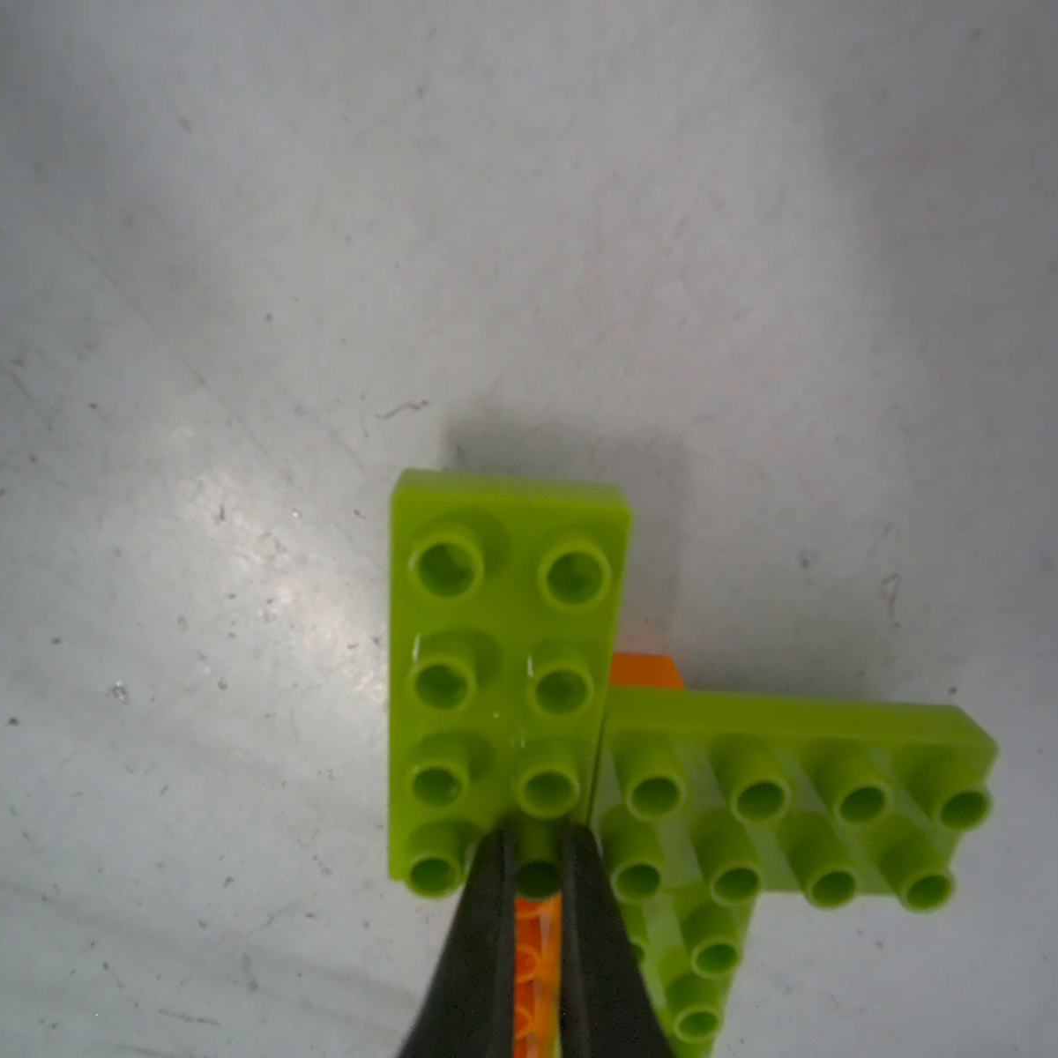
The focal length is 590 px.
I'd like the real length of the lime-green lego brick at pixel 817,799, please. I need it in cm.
6.4 centimetres
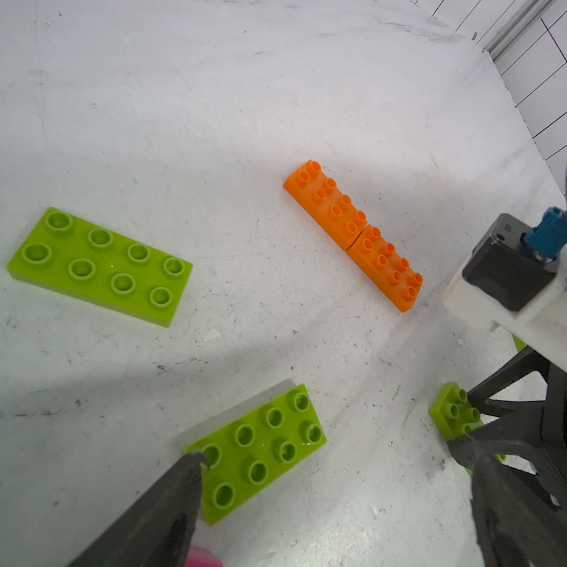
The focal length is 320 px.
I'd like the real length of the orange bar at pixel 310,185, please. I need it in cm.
6.1 centimetres
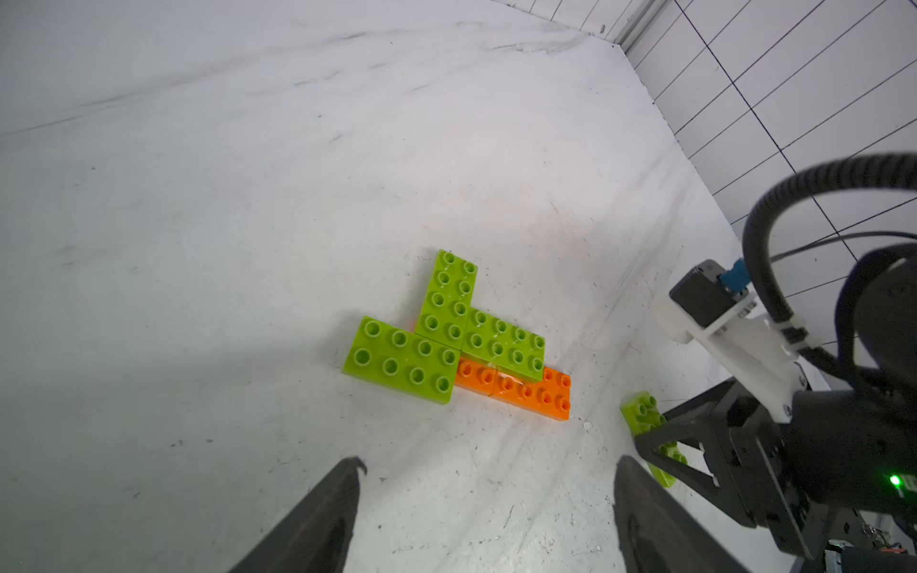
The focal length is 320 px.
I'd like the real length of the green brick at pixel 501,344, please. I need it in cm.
5.9 centimetres
